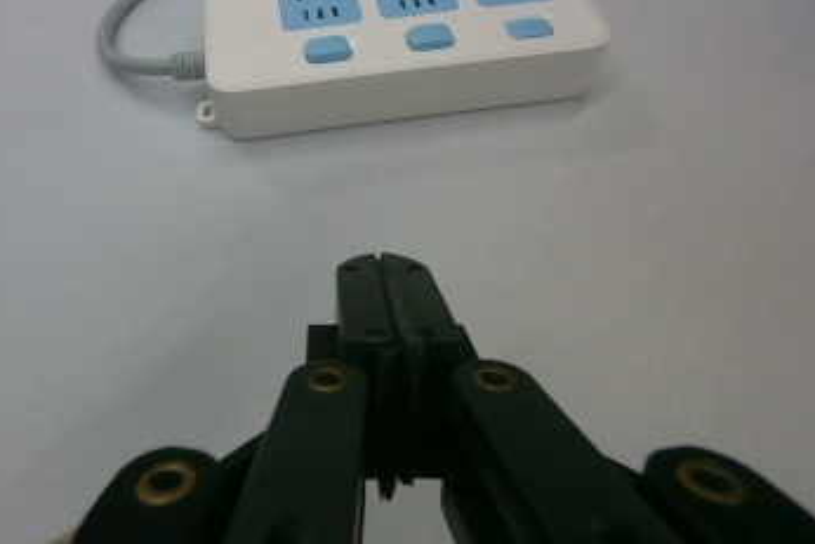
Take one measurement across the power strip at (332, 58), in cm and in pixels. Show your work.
Actual size: about 21.9 cm
Opposite edges: (104, 58), (599, 58)
Size in pixels = 599 - 104 = 495 px
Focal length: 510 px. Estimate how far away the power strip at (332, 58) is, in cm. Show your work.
Depth = focal length * actual size / size in pixels = 510 * 21.9 / 495 = 22.6 cm
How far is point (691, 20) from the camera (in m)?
0.256
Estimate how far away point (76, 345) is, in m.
0.181
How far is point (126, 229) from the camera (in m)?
0.205
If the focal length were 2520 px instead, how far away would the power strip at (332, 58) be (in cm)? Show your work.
Depth = focal length * actual size / size in pixels = 2520 * 21.9 / 495 = 111.5 cm
